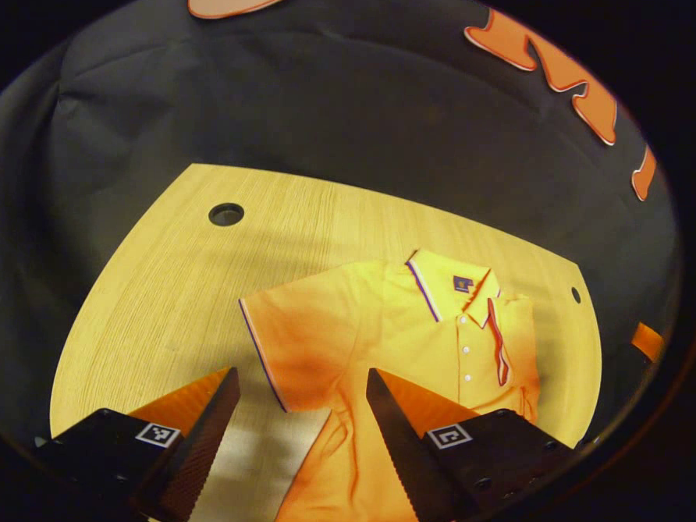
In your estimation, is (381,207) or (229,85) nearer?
(229,85)

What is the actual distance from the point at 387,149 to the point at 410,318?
0.30 metres

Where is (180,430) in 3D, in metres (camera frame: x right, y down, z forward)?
(-0.062, 0.077, 0.059)

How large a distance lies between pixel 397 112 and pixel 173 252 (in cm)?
39.2

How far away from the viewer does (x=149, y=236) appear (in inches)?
10.76

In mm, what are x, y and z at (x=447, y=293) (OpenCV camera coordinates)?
(145, 52, 338)

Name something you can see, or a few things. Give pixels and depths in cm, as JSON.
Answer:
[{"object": "wooden table", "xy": [179, 278], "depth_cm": 25.1}, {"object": "orange polo shirt", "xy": [429, 333], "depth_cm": 29.7}]

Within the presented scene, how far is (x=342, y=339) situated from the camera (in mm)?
268

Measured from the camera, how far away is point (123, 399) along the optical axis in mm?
138

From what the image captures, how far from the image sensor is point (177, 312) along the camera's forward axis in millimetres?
225

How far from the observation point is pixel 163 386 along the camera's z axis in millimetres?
170

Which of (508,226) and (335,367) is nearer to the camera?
(335,367)

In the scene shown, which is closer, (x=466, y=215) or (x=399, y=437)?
(x=399, y=437)

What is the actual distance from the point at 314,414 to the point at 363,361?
0.09 meters

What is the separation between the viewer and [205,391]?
97mm

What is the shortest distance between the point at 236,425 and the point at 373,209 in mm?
398

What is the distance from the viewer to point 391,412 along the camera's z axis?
4.00 inches

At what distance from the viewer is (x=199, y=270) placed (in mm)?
267
